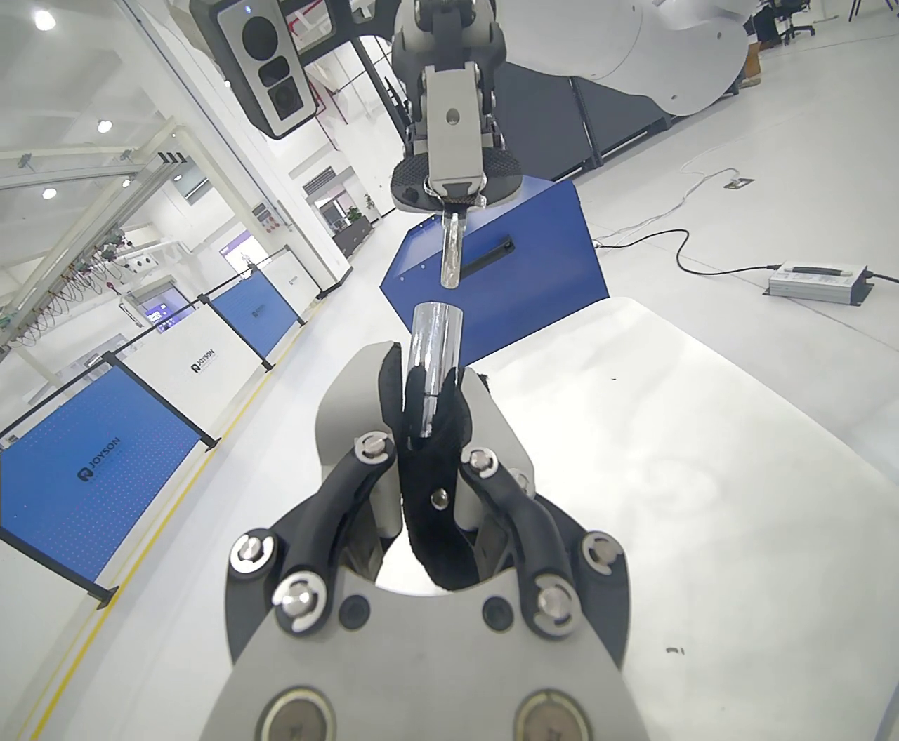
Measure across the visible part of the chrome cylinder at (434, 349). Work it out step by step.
Actual size ≈ 5.0 cm
Edges: (424, 437), (440, 302)
Apparent size = √((440 - 424)² + (437 - 302)²) = 136 px
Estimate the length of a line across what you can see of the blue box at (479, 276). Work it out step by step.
Actual size ≈ 40.0 cm
Edges: (398, 316), (586, 224)
Apparent size = √((586 - 398)² + (316 - 224)²) = 209 px
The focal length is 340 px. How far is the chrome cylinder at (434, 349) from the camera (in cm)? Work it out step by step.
Distance from the camera = focal length × actual size / apparent size = 340 × 5.0 / 136 = 12.5 cm
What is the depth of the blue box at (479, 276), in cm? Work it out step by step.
Distance from the camera = focal length × actual size / apparent size = 340 × 40.0 / 209 = 65.1 cm
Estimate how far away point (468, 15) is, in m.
0.125
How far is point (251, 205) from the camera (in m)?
5.151
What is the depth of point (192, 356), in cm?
342.2
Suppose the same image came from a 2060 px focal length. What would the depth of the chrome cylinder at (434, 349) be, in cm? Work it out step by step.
Distance from the camera = focal length × actual size / apparent size = 2060 × 5.0 / 136 = 75.7 cm
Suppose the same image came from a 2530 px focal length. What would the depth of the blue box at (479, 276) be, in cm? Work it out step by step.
Distance from the camera = focal length × actual size / apparent size = 2530 × 40.0 / 209 = 484.2 cm
